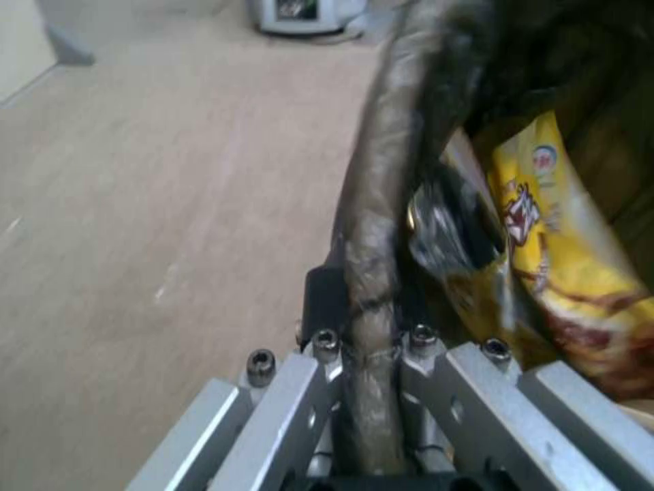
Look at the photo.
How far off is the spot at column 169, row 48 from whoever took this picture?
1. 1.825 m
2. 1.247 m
2. 1.247 m
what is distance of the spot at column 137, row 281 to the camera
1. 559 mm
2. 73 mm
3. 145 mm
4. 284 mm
1. 559 mm
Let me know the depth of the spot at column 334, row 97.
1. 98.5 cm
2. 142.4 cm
1. 98.5 cm
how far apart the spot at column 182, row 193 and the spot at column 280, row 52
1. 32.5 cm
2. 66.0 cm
2. 66.0 cm
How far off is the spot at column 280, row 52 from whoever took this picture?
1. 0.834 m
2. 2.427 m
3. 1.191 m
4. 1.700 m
3. 1.191 m
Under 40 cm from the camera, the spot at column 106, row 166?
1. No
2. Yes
1. No
